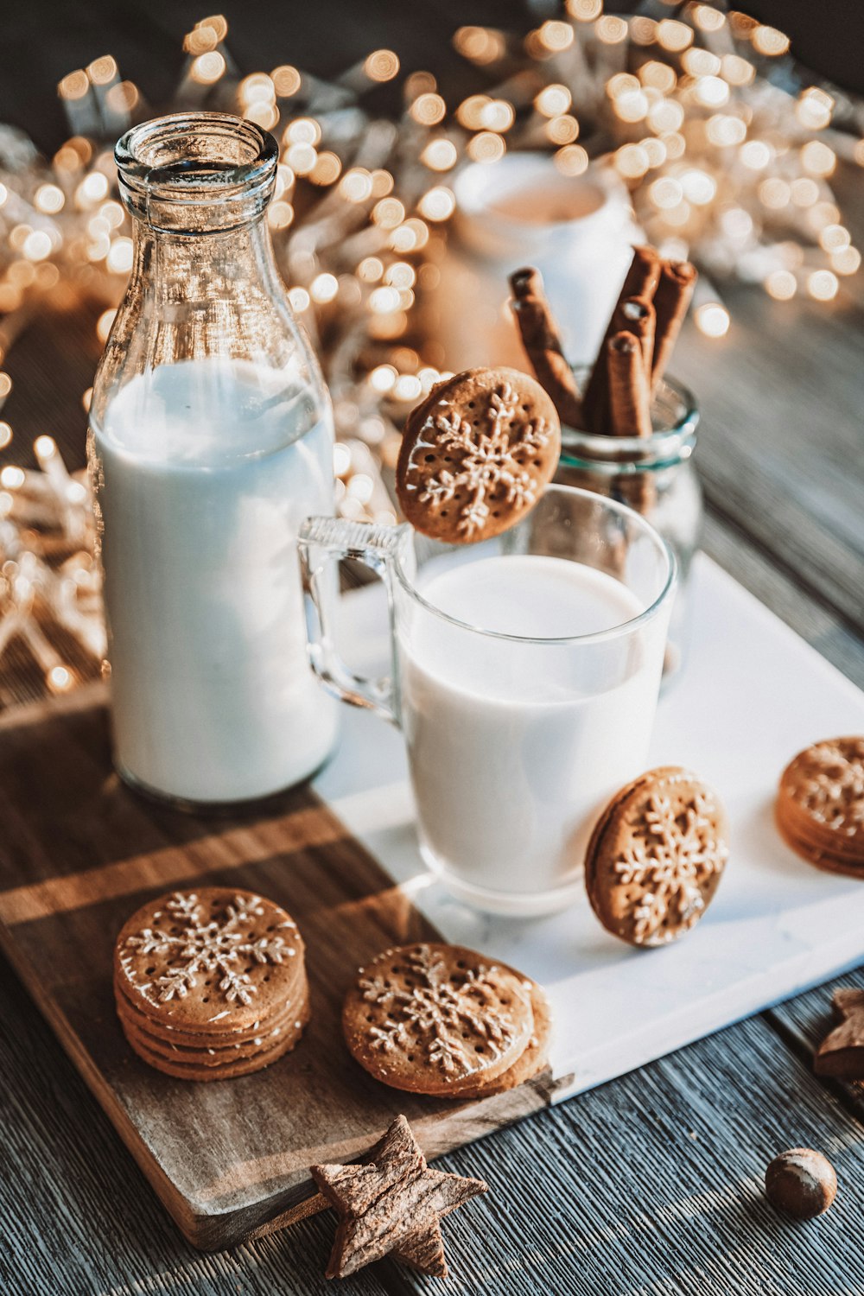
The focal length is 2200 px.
(1) Measure how far the cinnamon stick at 600,375 and the glass jar at 207,476 are from each other.
Solution: Around 14.5 cm
(2) Please determine how far apart the gingerbread cookie at 436,1019 and the round cookie at 212,1034 are.
Solution: Around 6.7 cm
(3) If I'm looking through this camera, how far away is the glass jar at 207,476?
Solution: Around 67.2 cm
(4) I'd like the distance from the camera to the cinnamon stick at 600,375.
Solution: Around 73.6 cm
(5) Please tell me the depth of the glass mug as seen from the camera.
Solution: Around 67.5 cm
(6) Can you tell if the white ceramic jar at 539,238 is closer to the camera than the gingerbread cookie at 436,1019? (Y/N)
Solution: N
(7) In this picture, how far from the camera is the round cookie at 212,1034?
Solution: Around 65.0 cm
